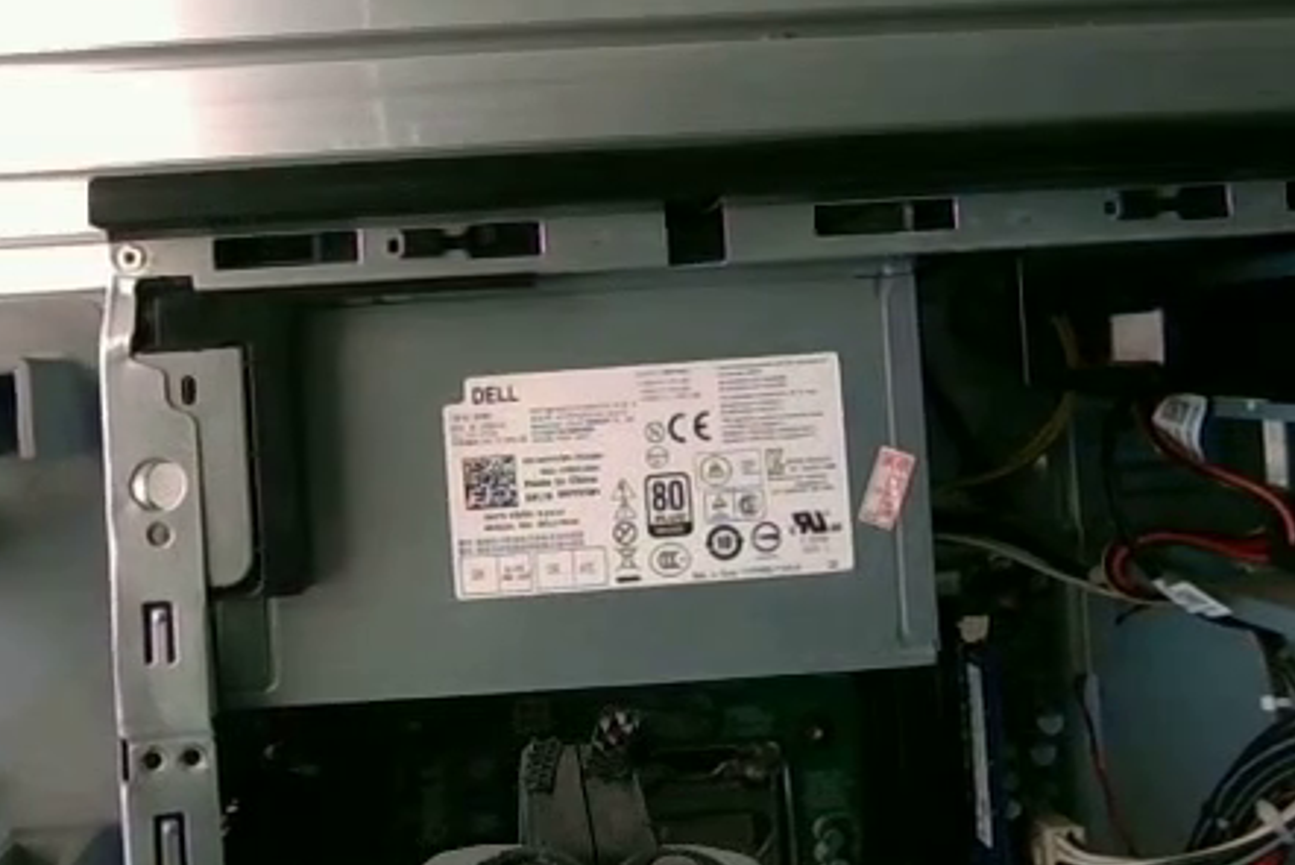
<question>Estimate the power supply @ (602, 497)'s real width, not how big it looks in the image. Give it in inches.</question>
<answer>About 3.1 in.</answer>
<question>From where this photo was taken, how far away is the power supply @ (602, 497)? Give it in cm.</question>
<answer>About 22.3 cm.</answer>
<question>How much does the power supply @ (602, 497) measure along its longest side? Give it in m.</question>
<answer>About 0.113 m.</answer>
